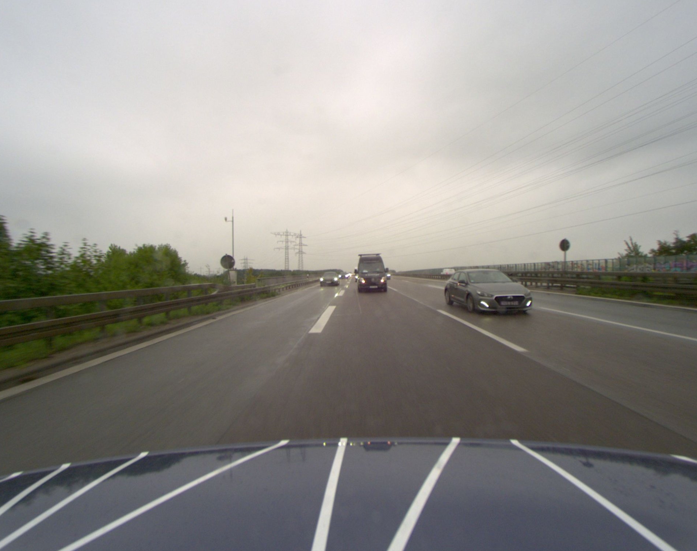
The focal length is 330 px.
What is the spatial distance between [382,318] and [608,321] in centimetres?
637

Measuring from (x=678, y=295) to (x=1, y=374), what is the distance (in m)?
17.8

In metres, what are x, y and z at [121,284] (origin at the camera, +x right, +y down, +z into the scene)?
(-9.30, 0.36, 13.51)

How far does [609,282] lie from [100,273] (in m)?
22.9

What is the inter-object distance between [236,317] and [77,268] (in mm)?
6002

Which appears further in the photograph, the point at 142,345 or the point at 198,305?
the point at 198,305

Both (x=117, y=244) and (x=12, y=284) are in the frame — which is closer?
(x=12, y=284)

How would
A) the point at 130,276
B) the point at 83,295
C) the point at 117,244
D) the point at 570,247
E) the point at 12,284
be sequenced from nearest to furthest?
the point at 12,284
the point at 83,295
the point at 130,276
the point at 570,247
the point at 117,244

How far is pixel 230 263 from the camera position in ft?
56.0

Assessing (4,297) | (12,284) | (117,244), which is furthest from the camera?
(117,244)

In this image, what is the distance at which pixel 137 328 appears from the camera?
908cm

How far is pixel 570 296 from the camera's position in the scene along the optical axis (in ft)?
53.9

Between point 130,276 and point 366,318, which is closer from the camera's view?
point 366,318

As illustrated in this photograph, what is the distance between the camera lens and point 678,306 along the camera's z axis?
11.5m

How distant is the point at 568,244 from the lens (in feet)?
66.7

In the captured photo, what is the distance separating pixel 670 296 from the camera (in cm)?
1157

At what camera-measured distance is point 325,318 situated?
1113 centimetres

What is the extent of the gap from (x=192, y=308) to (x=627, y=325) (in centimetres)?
1269

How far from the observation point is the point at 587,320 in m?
9.63

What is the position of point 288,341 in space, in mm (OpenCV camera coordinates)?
(-1405, 1540, 7801)

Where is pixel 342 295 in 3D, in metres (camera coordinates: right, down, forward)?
(-0.37, 1.29, 21.91)

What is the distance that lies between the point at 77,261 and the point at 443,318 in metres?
13.0

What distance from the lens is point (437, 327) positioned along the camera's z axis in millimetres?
9052
